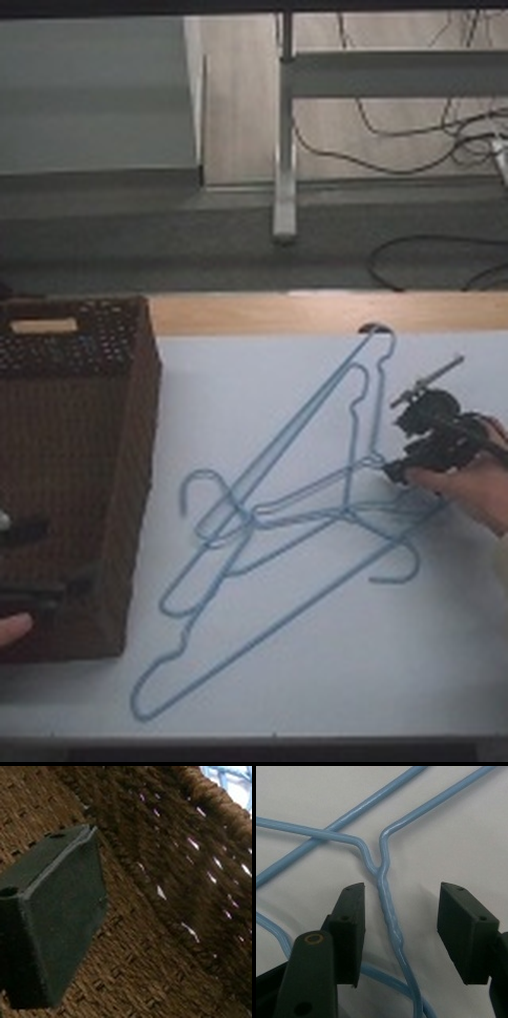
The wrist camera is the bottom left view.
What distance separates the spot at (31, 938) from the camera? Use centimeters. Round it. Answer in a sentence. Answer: The spot at (31, 938) is at a depth of 8 cm.
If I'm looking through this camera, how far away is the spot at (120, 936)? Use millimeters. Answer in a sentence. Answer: The range from the camera to the spot at (120, 936) is 227 mm.
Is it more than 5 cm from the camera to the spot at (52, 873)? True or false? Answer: True
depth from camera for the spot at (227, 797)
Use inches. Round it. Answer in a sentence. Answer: The distance between the lens and the spot at (227, 797) is 5 in.
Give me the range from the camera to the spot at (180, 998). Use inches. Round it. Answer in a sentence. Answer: The spot at (180, 998) is at a depth of 8 in.
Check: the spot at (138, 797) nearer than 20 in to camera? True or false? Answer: True
